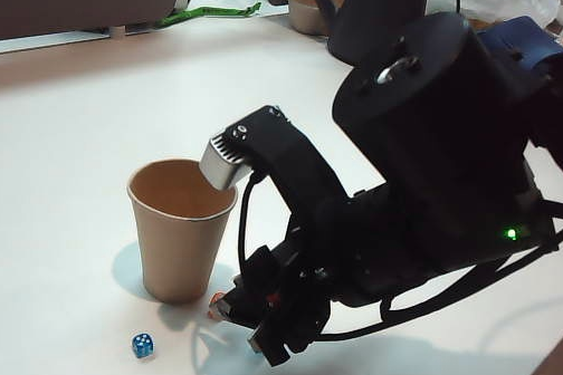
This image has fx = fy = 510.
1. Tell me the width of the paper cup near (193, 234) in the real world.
6.2 cm
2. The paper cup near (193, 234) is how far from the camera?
33.7 cm or so.
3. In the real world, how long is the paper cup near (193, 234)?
Maybe 10.7 cm.
